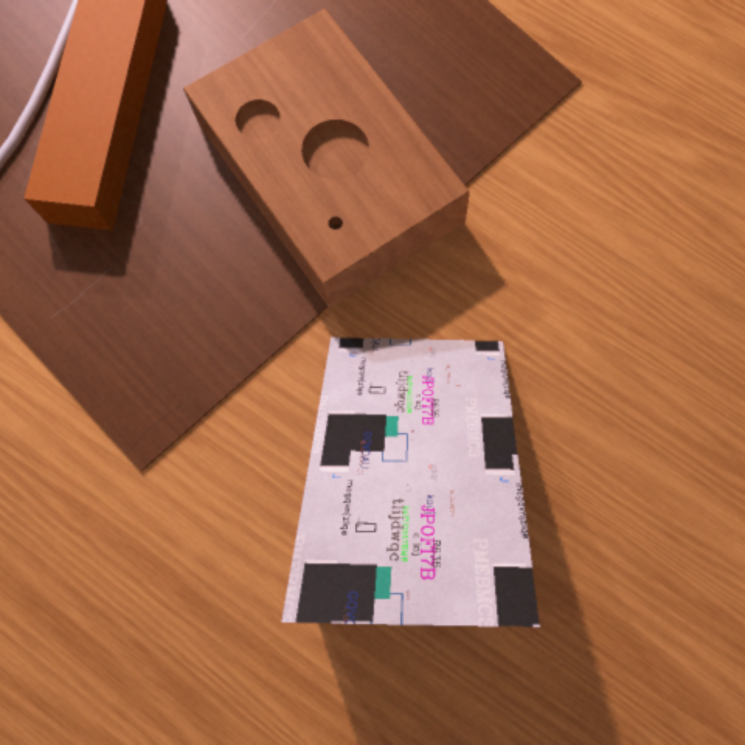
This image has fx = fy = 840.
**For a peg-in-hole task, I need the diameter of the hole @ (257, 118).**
2 centimeters

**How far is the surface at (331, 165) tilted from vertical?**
90°

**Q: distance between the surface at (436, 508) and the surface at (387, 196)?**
14 centimeters

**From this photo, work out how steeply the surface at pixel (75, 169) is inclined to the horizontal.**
0°

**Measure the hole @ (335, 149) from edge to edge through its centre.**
3 centimeters

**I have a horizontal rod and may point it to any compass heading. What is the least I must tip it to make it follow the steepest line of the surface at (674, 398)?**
0°

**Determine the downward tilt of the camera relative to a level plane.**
74°

